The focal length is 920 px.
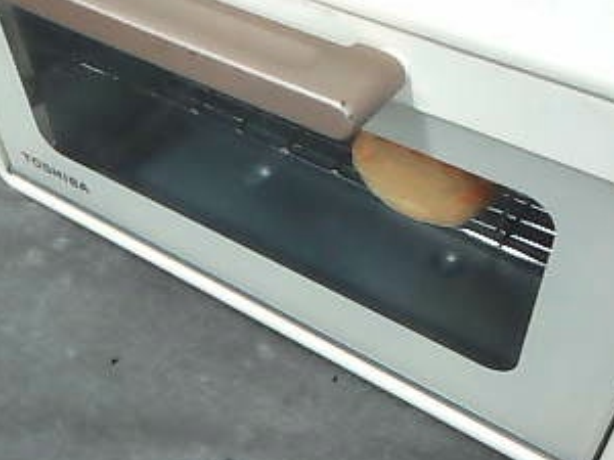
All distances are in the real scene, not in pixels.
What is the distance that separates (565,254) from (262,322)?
0.525 ft

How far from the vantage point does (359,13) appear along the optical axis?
239mm

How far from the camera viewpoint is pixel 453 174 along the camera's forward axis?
0.975 feet

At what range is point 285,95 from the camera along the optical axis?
0.776 feet

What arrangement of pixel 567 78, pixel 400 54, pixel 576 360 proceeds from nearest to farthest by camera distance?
pixel 567 78 < pixel 400 54 < pixel 576 360

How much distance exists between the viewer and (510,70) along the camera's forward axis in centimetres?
22.6

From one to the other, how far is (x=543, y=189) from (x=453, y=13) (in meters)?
0.052

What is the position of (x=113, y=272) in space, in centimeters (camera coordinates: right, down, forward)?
(-9.4, 2.1, 44.2)

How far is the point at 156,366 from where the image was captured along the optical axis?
407mm

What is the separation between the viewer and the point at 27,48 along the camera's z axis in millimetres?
393

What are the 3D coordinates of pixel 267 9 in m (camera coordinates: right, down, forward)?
(-0.011, -0.060, 0.256)

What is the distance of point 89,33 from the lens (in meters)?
0.272

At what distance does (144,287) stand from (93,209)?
4.5cm

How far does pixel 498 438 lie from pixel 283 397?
9.5cm

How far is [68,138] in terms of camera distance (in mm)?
425

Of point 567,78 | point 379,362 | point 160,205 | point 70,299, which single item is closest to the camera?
point 567,78

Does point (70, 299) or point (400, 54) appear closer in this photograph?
point (400, 54)

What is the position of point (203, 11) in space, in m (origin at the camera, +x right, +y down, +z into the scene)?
(-0.029, -0.061, 0.260)

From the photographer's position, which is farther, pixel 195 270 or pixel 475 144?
pixel 195 270

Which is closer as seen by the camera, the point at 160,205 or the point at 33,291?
the point at 160,205

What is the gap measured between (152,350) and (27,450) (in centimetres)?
7.1

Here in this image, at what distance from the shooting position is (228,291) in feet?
1.301
